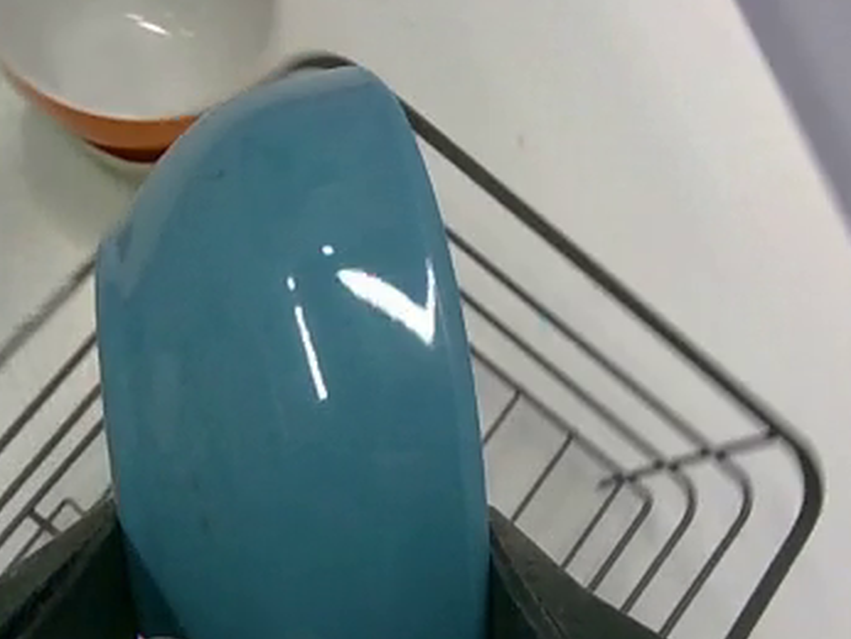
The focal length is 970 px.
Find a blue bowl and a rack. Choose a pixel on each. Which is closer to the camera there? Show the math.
Blue bowl: pixel (296, 414), depth ≈ 11.7 cm
Rack: pixel (662, 487), depth ≈ 45.7 cm
Depths: 11.7 < 45.7
Answer: blue bowl
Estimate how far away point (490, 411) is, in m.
0.446
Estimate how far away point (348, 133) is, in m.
0.127
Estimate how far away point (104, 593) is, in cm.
12.6
